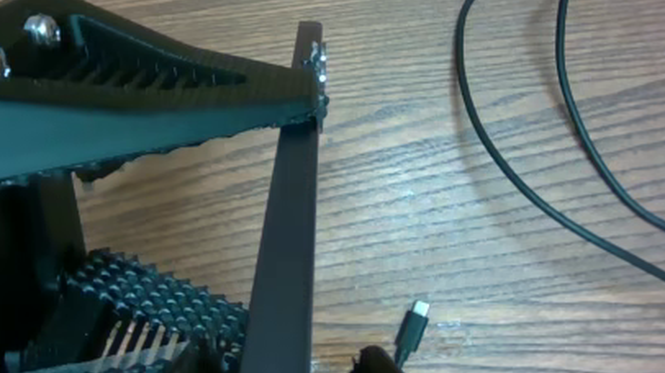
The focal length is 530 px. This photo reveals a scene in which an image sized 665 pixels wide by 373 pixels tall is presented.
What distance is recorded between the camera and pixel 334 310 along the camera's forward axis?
11.97 inches

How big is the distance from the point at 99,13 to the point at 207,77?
31 millimetres

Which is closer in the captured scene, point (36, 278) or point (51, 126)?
point (51, 126)

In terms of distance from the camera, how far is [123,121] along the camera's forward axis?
0.307ft

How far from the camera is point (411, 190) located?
12.44 inches

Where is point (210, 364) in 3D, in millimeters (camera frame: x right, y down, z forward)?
(-19, 28, 82)

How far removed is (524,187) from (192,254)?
0.196 m

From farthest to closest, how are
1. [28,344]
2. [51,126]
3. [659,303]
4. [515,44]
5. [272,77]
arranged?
[515,44], [659,303], [28,344], [272,77], [51,126]

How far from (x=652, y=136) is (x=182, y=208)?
0.278 meters

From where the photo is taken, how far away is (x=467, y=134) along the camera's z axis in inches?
12.64

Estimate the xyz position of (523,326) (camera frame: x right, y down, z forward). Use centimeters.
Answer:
(10.3, 7.6, 29.6)

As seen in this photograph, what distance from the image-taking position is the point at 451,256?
1.005 ft

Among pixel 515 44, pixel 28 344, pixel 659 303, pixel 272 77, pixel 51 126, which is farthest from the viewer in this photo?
pixel 515 44

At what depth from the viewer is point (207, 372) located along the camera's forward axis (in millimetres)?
80

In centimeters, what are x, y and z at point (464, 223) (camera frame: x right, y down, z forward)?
(7.5, 2.1, 31.0)

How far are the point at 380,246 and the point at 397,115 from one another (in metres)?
0.080

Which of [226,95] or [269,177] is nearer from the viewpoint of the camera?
[226,95]

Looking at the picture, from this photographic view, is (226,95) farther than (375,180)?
No

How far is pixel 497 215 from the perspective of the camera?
31.0cm

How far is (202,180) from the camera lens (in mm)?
325

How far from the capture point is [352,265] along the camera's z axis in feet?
1.012

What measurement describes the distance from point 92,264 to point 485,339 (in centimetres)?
21.3

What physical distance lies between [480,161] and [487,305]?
0.082 meters
